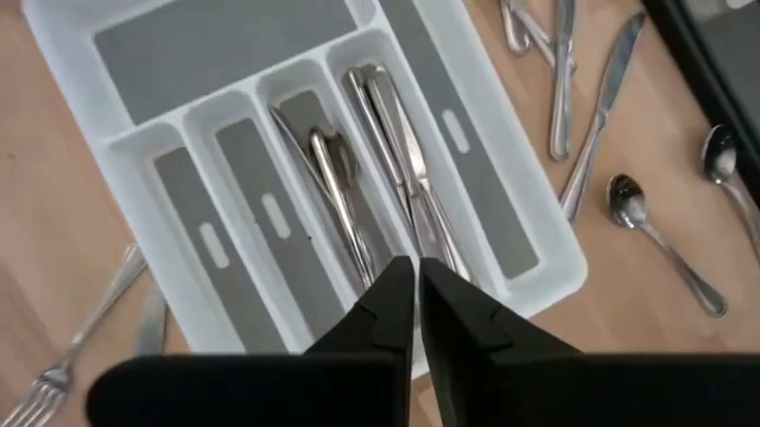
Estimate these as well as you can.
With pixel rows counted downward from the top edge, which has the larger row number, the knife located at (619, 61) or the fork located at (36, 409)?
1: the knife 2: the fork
2
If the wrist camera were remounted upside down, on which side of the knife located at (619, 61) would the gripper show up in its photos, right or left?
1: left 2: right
2
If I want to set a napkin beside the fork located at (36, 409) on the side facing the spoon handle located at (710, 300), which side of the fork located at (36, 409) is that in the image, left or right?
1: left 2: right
2
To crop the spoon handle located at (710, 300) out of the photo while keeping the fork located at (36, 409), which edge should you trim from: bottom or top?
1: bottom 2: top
2
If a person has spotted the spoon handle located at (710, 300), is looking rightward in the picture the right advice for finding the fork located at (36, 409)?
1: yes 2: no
2
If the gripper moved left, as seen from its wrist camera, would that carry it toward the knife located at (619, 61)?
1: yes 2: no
2
